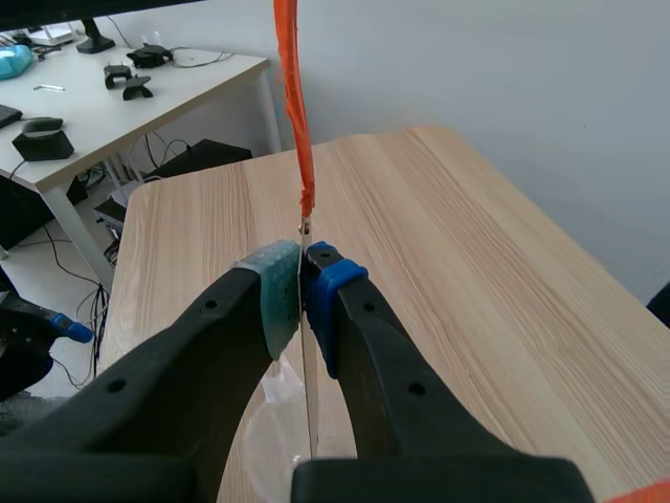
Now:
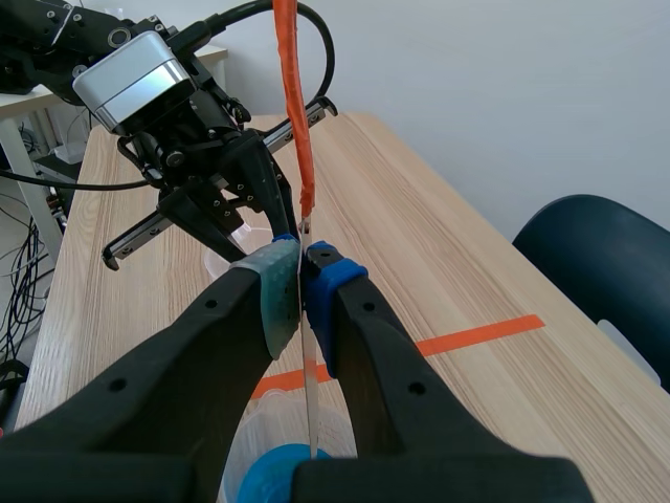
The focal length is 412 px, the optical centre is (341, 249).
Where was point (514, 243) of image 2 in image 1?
[655, 304]
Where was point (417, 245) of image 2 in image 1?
[522, 335]
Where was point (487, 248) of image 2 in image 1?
[622, 332]
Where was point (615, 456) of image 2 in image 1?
out of view
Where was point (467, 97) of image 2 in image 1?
[560, 84]
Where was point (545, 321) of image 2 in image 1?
out of view
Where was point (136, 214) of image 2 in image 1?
[175, 314]
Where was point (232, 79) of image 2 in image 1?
[278, 89]
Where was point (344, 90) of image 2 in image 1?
[403, 89]
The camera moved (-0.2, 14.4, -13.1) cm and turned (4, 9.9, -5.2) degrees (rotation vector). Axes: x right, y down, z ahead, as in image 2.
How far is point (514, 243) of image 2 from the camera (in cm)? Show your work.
In image 1: (655, 304)
Lens distortion: small
With the camera's turn undone = (655, 304) rotated by (-4, -9.9, 5.2) degrees = (551, 349)
Parallax in y = 349 - 243 = 106 px
Pixels from centre = 349 - 249 = 100 px
Depth = (focal length * move down - pixels from centre * move ahead) / parallax = (412 * 14.4 - 100 * (-13.1)) / 106 = (5932.8 - (-1310)) / 106 = 7242.8 / 106 = 68.3 cm
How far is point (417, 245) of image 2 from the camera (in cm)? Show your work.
In image 1: (522, 335)
Lens distortion: small
With the camera's turn undone = (522, 335) rotated by (-4, -9.9, 5.2) degrees = (436, 372)
Parallax in y = 372 - 245 = 127 px
Pixels from centre = 372 - 249 = 123 px
Depth = (focal length * move down - pixels from centre * move ahead) / parallax = (412 * 14.4 - 123 * (-13.1)) / 127 = (5932.8 - (-1611.3)) / 127 = 7544.1 / 127 = 59.4 cm
